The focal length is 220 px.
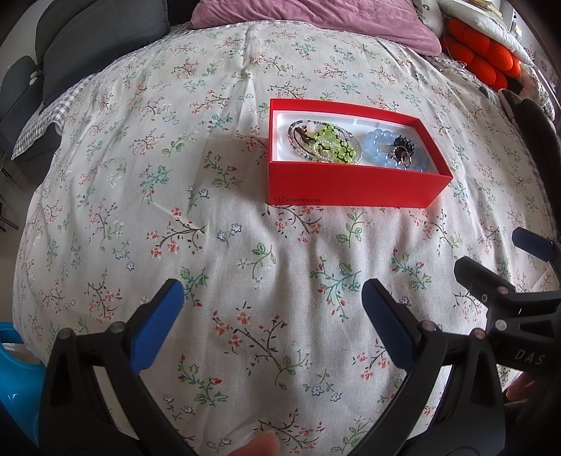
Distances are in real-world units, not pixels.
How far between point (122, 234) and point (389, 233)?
0.268 metres

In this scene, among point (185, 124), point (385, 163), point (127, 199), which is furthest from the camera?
point (185, 124)

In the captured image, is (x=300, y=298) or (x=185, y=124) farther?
(x=185, y=124)

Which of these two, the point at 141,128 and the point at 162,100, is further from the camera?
the point at 162,100

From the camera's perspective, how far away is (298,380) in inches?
5.10

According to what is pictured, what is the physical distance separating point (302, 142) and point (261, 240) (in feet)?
0.309

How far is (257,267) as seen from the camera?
0.580 ft

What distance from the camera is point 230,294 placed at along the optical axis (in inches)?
6.47

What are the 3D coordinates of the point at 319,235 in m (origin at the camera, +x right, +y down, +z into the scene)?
(0.043, 0.013, 0.189)

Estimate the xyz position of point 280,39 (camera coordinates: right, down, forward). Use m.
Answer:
(0.018, -0.359, 0.314)

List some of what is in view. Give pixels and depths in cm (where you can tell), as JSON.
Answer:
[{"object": "green bead bracelet", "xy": [333, 145]}, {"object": "blue bead bracelet", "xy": [379, 145]}, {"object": "orange bobbly cushion", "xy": [480, 56]}, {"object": "red box", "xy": [354, 187], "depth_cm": 17.3}, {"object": "purple pillow", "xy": [315, 17]}]

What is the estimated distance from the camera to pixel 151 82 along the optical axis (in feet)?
1.037

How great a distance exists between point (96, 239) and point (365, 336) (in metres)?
0.284

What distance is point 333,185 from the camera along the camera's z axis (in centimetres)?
17.2

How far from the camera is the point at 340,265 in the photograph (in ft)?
0.584

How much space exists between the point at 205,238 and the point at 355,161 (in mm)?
151

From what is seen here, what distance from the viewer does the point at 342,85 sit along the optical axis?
28.3 cm

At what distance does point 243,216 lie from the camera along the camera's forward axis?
0.195 meters
